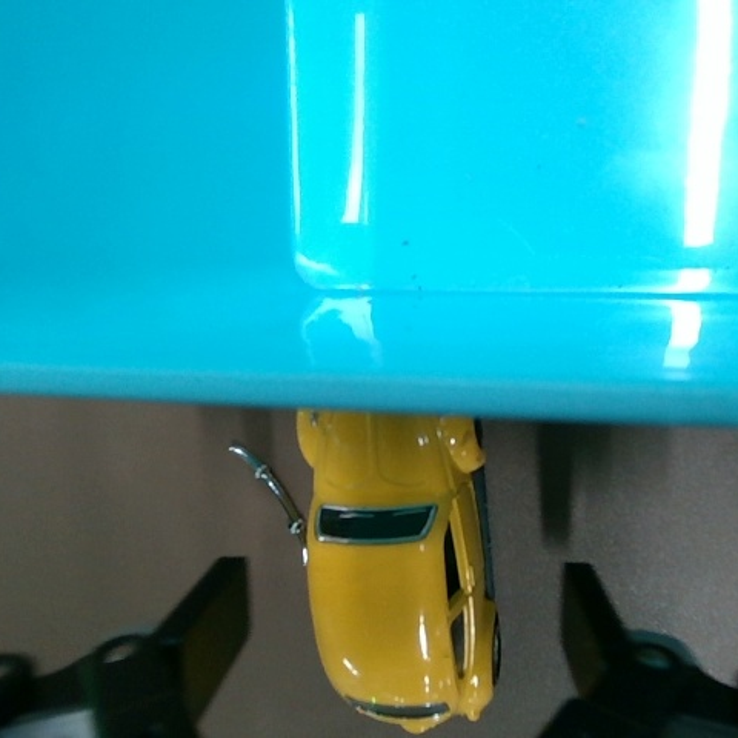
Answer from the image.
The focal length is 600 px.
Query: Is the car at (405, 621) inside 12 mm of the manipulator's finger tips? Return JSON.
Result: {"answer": false}
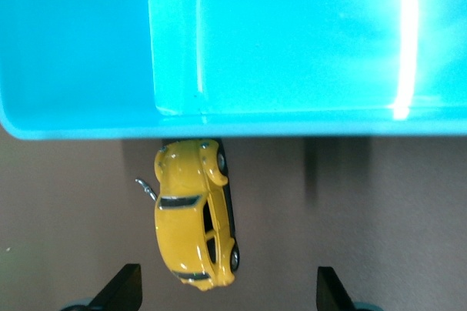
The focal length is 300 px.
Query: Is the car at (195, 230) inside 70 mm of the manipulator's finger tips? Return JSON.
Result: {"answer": true}
